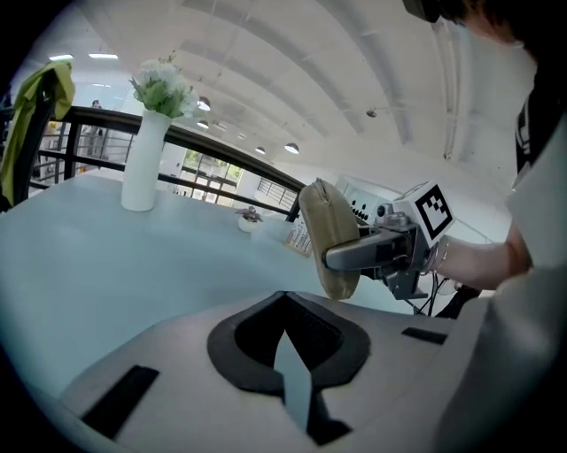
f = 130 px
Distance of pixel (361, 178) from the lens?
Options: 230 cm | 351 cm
351 cm
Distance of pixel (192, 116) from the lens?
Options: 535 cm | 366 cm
366 cm
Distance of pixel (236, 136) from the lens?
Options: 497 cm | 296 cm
497 cm
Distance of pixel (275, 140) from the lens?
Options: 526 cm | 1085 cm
526 cm
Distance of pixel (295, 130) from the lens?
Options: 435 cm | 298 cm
435 cm
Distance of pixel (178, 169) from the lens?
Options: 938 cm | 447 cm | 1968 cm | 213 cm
447 cm
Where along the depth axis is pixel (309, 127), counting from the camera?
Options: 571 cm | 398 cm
398 cm
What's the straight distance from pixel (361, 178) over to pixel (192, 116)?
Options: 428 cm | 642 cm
642 cm
